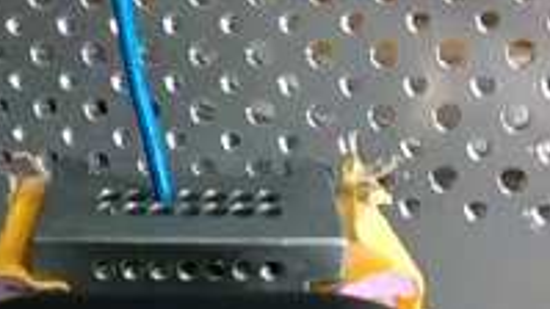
[request] Camera distance of the grey rectangular connector at <192, 244>? Give it in centimetres.
[reply] approx. 11.0 cm
[request] Tell me the distance from the viewpoint to pixel <81, 53>. Give it in centimetres.
[reply] approx. 28.8 cm
[request] Need the farther of pixel <407, 42> and pixel <366, 282> from the camera.
[reply] pixel <407, 42>
[request] Next: pixel <81, 213> or pixel <341, 40>, which is closer to the camera?
[reply] pixel <81, 213>
[request] Which one is closer to the lens, pixel <236, 224> or pixel <529, 147>, in this image?
[reply] pixel <236, 224>
[request] If you stretched a string from pixel <407, 42> straight to the grey rectangular connector at <192, 244>, how long would it be? Give it in centimetres.
[reply] approx. 17.2 cm
